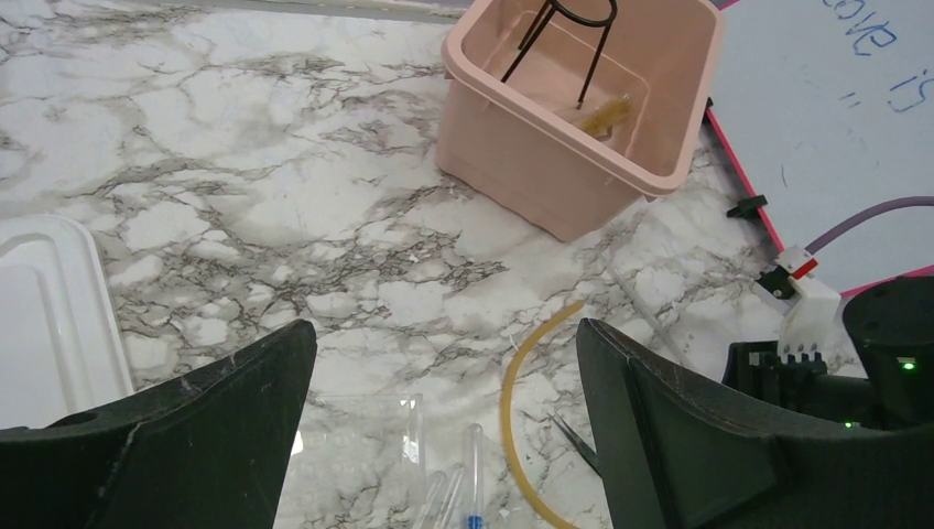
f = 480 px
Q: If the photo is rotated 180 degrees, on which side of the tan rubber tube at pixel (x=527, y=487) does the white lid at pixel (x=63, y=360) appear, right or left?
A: right
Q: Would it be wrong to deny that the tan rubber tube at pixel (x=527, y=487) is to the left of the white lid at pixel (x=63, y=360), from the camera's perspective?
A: no
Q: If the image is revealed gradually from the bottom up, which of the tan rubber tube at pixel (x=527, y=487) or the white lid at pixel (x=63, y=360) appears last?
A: the white lid
